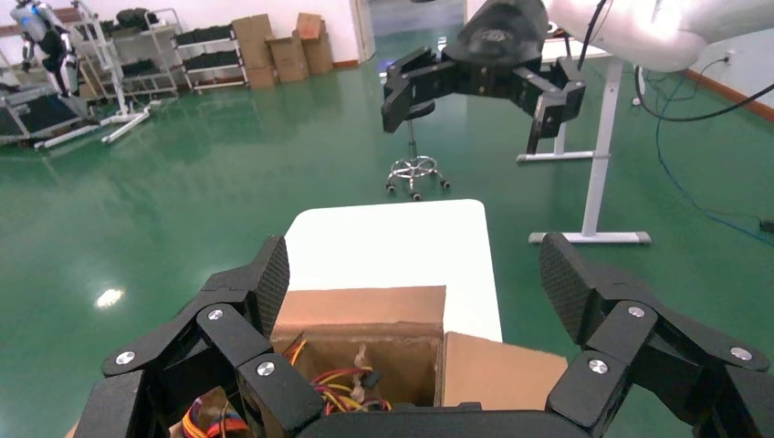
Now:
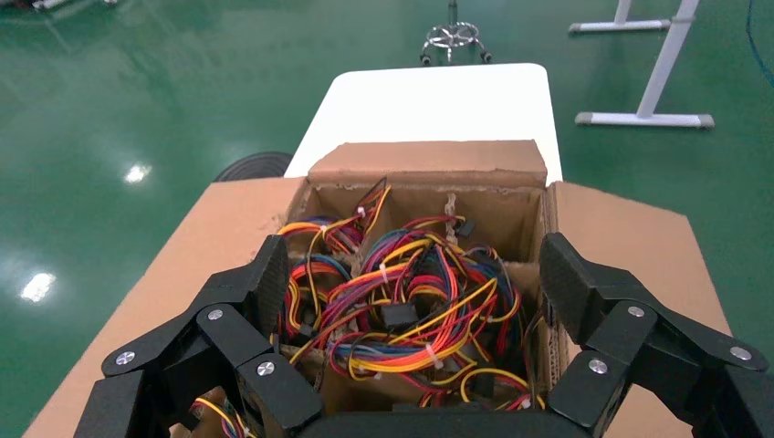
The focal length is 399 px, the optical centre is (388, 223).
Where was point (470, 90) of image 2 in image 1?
[417, 225]
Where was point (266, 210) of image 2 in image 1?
hidden
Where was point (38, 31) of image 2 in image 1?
[34, 167]
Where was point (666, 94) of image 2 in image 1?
[604, 214]
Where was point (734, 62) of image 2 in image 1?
[659, 185]
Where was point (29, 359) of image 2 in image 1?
out of view
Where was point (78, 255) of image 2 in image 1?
[24, 394]
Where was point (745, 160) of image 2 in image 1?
[683, 272]
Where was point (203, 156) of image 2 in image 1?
[175, 282]
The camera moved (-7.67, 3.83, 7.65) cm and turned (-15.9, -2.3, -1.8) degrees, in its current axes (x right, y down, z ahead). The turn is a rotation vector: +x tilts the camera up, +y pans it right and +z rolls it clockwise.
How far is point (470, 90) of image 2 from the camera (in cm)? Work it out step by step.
In image 1: (417, 225)
Lens distortion: small
Without the rotation = (417, 225) rotated by (15.9, 2.3, 1.8) degrees = (436, 113)
Disparity in x = 436 - 470 = -34 px
Pixels from centre = 436 - 388 = 48 px
Depth = (focal length · move right - pixels from centre · move ahead) / disparity = (399 · (-7.67) - 48 · 7.65) / (-34) = (-3060.33 - 367.2) / (-34) = -3427.53 / (-34) = 100.8 cm
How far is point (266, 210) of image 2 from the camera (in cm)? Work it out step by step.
In image 1: hidden, so can't triangulate
Depth by eye ≈ 42.5 cm
